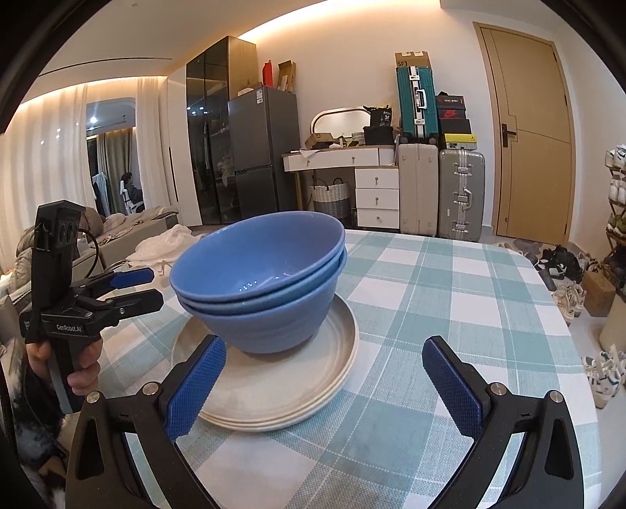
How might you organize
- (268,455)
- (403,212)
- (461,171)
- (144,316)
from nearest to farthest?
(268,455) < (144,316) < (461,171) < (403,212)

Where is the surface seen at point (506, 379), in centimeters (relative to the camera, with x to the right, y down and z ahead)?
(20.8, 12.3, 19.5)

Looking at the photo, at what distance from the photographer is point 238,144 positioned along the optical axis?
7.296ft

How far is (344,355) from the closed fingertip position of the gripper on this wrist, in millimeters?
123

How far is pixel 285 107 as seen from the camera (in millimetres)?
2120

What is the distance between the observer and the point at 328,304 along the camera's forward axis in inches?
9.08

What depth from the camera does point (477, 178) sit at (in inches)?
58.49

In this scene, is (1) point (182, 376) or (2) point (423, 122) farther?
(2) point (423, 122)

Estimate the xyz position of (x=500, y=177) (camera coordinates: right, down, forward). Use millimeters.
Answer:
(1740, -924, 1775)

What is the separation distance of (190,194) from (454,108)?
338.4 cm

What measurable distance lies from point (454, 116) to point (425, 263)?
1.847 metres

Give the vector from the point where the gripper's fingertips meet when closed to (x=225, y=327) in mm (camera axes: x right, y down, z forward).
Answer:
(-81, 9, 50)

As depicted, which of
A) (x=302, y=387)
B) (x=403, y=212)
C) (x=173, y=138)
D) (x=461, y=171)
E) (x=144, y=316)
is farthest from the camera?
(x=173, y=138)

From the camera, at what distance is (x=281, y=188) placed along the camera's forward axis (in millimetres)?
2330

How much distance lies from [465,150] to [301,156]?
1446mm

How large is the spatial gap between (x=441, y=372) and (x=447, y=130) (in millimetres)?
2119

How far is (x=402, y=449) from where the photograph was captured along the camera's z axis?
15.7 centimetres

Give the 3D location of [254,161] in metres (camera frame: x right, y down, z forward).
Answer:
(-0.729, -1.133, 2.234)

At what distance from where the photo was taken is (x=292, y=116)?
2232 millimetres

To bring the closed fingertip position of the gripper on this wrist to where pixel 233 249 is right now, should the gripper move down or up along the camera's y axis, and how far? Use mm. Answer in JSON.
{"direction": "up", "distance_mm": 65}

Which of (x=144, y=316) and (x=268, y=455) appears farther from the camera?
(x=144, y=316)

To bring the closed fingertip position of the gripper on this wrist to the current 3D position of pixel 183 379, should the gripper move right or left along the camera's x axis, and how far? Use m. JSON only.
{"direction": "left", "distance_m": 0.053}

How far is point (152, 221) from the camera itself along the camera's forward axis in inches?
49.46

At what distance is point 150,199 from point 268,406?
390.6cm

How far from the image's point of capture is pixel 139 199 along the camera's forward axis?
3277 millimetres

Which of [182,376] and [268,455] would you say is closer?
[182,376]

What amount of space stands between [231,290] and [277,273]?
6.7cm
